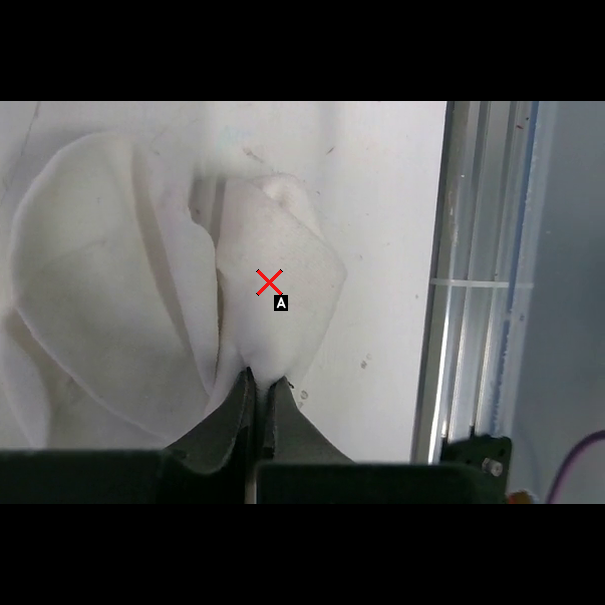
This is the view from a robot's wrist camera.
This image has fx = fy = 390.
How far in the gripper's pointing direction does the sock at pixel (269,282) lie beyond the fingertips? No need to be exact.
14 mm
